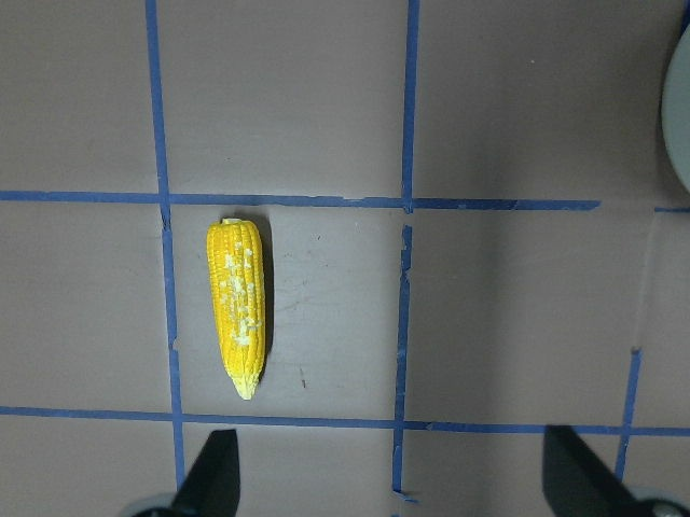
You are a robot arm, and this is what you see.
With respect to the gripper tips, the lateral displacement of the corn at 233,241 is 12 cm left.
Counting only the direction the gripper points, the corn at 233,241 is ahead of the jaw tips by 29 cm.
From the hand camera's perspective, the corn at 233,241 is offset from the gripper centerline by 4 cm up.
